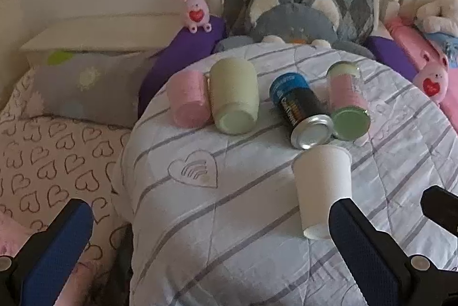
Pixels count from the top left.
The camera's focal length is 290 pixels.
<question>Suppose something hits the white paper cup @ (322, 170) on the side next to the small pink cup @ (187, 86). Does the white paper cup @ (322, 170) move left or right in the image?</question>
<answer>right</answer>
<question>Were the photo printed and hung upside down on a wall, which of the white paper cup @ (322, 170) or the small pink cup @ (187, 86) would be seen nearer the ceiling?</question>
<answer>the white paper cup</answer>
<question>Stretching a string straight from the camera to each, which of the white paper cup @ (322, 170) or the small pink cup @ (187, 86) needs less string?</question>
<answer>the white paper cup</answer>
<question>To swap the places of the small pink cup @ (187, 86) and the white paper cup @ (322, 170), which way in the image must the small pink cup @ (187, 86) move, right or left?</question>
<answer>right</answer>
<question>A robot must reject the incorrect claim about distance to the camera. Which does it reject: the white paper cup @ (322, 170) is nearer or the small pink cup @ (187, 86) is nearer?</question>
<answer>the small pink cup is nearer</answer>
